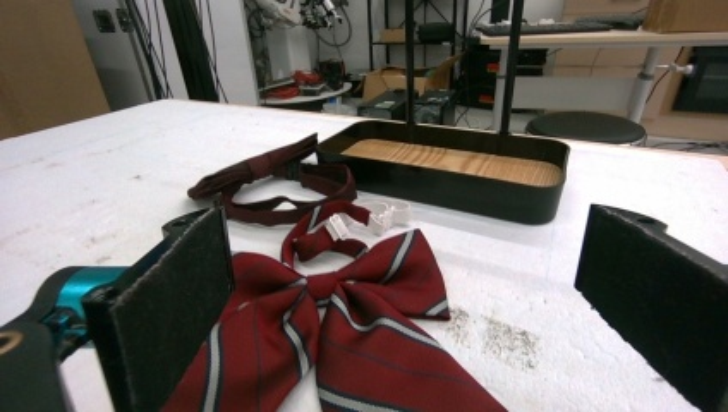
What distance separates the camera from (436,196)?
0.918 feet

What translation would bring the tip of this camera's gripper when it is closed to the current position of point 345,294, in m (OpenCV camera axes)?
(-0.018, 0.039, 0.079)

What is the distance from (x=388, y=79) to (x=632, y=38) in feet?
5.50

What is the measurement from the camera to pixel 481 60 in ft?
8.36

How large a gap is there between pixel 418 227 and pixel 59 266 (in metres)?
0.24

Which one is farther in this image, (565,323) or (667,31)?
(667,31)

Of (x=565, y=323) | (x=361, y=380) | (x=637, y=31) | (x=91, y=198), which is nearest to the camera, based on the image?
(x=361, y=380)

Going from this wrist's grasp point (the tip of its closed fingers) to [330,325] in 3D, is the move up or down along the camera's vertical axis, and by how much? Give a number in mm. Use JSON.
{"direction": "down", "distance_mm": 49}

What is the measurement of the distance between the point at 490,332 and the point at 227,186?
0.22 metres

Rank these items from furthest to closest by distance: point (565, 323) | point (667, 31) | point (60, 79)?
1. point (60, 79)
2. point (667, 31)
3. point (565, 323)

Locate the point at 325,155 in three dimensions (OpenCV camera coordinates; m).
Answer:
(-0.032, -0.042, 0.312)

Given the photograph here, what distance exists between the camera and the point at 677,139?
2.06 m

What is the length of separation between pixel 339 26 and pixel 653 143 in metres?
2.50

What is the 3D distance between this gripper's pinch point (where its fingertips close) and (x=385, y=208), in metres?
0.15

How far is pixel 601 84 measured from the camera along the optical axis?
1643 millimetres

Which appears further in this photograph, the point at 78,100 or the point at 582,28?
the point at 78,100

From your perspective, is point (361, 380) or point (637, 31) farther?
point (637, 31)

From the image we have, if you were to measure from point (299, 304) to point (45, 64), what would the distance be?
2.02 metres

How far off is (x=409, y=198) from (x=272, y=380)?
0.18 metres

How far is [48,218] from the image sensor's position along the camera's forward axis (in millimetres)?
300

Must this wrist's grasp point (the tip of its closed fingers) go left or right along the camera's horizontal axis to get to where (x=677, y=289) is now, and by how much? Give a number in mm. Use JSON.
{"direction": "right", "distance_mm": 48}

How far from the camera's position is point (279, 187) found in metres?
0.33

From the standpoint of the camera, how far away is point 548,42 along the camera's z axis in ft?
3.98

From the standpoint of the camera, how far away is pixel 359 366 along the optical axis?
0.15 metres

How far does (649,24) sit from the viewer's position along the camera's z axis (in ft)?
4.00

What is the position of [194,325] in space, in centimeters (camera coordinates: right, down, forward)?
(-3.3, 2.4, 7.3)

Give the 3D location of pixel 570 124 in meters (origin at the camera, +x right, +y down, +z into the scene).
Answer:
(0.621, -0.243, 1.114)
